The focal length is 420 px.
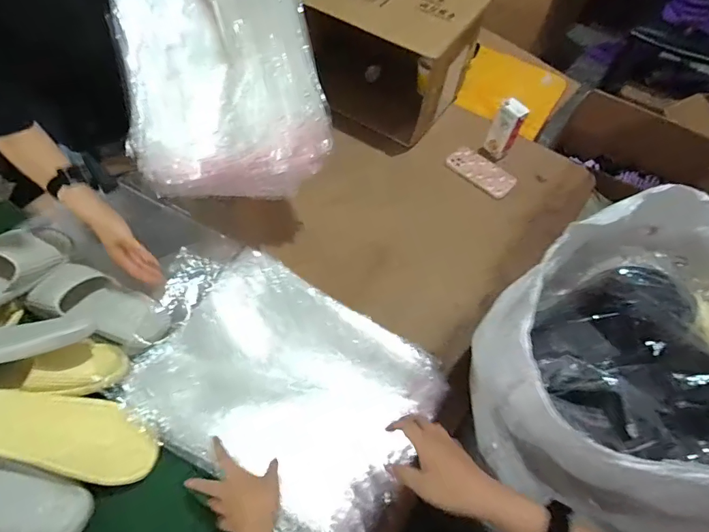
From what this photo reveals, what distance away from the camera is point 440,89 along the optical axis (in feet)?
3.05

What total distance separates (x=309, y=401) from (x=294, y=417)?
0.110ft

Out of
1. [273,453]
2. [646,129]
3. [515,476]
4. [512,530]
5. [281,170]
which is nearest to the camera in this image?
[512,530]

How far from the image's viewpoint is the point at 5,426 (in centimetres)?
56.9

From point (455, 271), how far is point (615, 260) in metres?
0.43

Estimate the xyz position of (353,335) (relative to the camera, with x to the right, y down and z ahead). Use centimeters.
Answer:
(-0.2, 11.4, 68.8)

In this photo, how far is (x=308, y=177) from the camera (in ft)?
3.54

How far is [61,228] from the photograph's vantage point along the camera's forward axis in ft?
2.62

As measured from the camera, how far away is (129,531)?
1.928ft

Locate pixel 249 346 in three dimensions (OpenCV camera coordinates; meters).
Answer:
(-0.174, 0.133, 0.685)

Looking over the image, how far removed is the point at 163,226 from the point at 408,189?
55.9 centimetres

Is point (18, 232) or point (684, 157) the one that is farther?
point (684, 157)

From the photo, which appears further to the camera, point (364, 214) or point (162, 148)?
point (364, 214)

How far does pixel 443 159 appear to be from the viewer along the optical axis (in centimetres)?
95.4

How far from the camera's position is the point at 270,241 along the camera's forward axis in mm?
919

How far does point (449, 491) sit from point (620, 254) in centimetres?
40.9

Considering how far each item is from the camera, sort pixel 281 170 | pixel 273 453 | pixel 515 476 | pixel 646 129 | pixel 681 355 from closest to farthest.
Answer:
pixel 681 355 < pixel 515 476 < pixel 273 453 < pixel 281 170 < pixel 646 129

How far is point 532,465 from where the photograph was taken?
0.50 m

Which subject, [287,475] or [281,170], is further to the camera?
[281,170]

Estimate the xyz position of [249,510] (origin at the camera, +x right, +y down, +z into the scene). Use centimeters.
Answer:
(-12.5, 29.0, 49.4)

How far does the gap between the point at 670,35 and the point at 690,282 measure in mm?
1452

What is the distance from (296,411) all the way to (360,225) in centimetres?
56.2

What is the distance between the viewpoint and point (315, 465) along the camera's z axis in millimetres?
621
